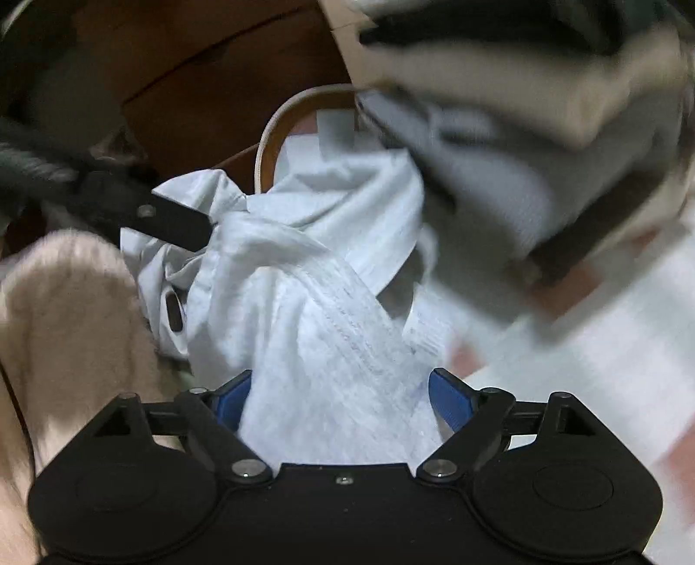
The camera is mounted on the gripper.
Operator: What's the depth to the point at (173,122)?
Robot: ~44.0cm
Operator: Give the 3D distance separating the point at (519,421) and the point at (593,142).
Robot: ~15.8cm
Operator: Camera-to-point at (593,142) range?
Robot: ~12.5cm
Operator: What distance separates the point at (203,471) from the camera?
Robot: ~5.2cm
Operator: Given 30cm, is the point at (160,153) nearer the camera than that?
Robot: Nope
Operator: Estimate the real-world distance between the point at (203,471) and the point at (173,122).
Robot: ~57.5cm
Operator: How much distance separates the camera from the point at (360,180)?
Robot: ~25.3cm
